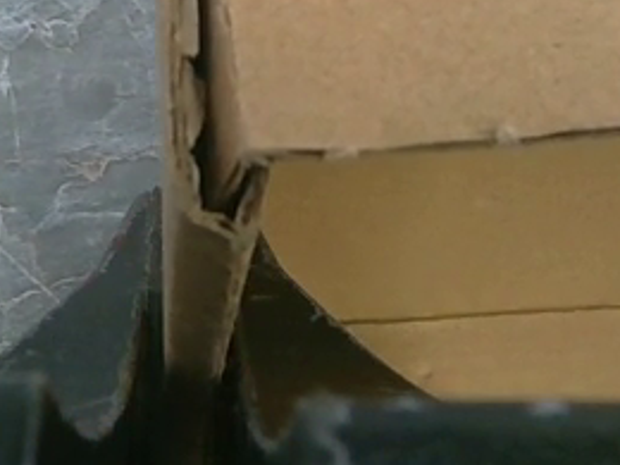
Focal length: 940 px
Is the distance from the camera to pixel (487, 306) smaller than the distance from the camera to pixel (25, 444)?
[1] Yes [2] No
2

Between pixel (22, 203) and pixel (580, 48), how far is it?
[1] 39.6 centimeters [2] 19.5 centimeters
2

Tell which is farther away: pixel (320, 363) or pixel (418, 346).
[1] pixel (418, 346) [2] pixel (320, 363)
1

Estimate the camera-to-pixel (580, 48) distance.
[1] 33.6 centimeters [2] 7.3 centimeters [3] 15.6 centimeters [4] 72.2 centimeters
2

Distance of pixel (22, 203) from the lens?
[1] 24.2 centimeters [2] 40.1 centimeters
1

